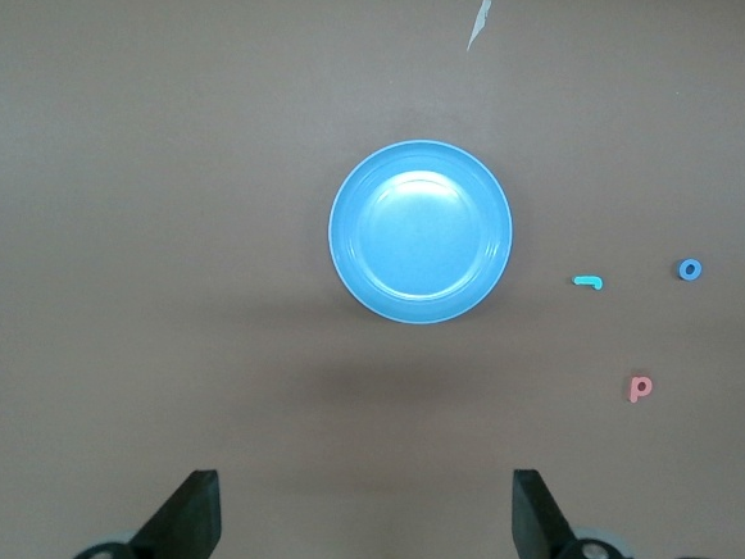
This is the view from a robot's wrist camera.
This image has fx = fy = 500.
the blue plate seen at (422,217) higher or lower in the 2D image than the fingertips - higher
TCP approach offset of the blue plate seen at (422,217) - 15 in
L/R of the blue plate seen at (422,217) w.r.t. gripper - right
